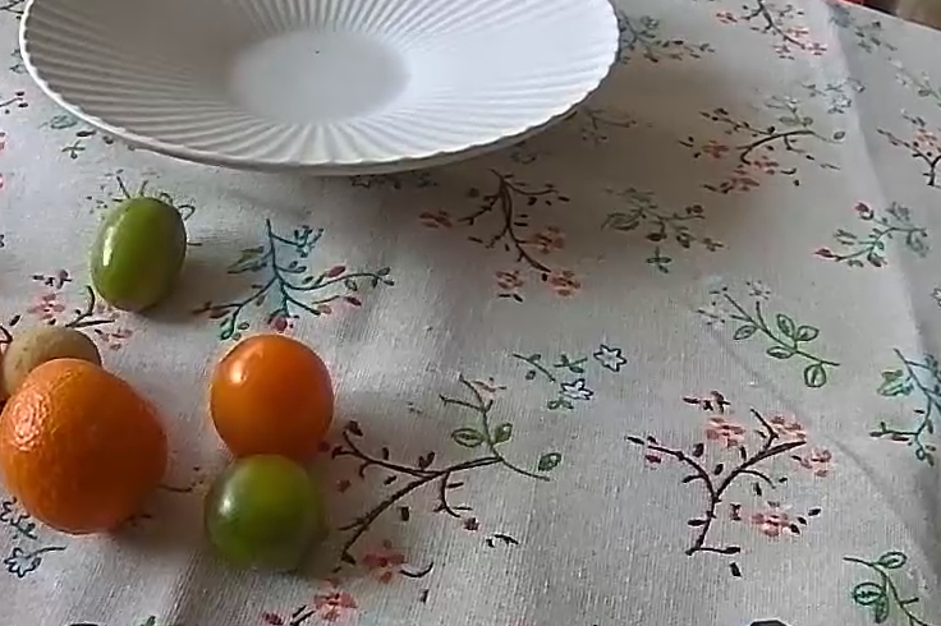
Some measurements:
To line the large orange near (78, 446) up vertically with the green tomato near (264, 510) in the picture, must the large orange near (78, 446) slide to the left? no
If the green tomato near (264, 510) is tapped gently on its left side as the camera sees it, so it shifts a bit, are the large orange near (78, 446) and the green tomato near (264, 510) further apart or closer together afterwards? further apart
